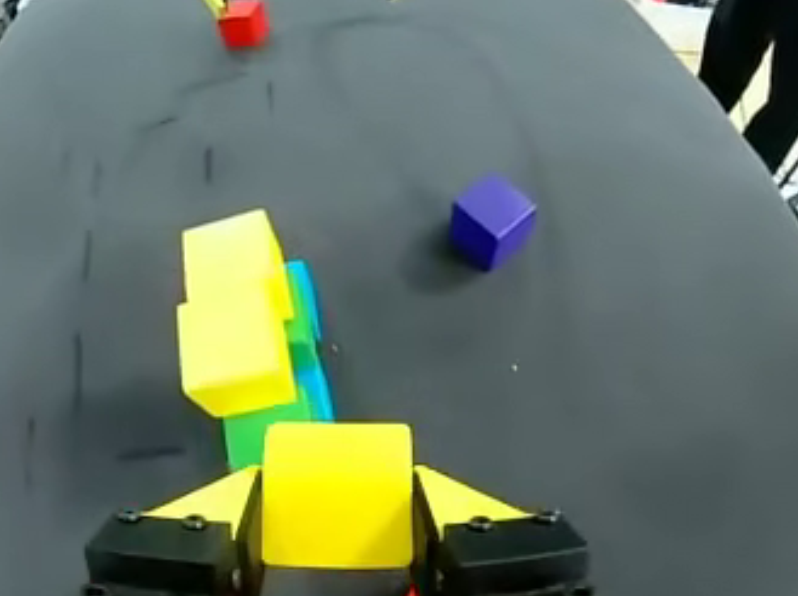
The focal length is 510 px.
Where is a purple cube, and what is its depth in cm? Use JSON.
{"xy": [493, 214], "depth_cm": 23.7}
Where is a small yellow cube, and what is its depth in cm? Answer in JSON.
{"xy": [229, 255], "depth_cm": 16.8}
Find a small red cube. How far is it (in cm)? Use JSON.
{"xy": [246, 27], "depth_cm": 36.8}
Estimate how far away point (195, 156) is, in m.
0.33
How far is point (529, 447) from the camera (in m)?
0.21
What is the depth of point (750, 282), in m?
0.23
